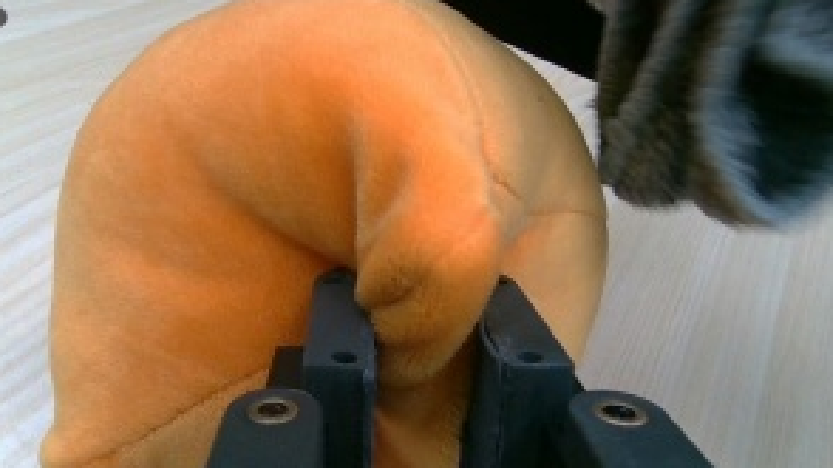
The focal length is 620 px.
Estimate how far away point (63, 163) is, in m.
0.251
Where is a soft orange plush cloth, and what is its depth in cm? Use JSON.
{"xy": [324, 202], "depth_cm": 9.0}
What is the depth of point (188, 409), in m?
0.114
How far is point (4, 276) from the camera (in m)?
0.204
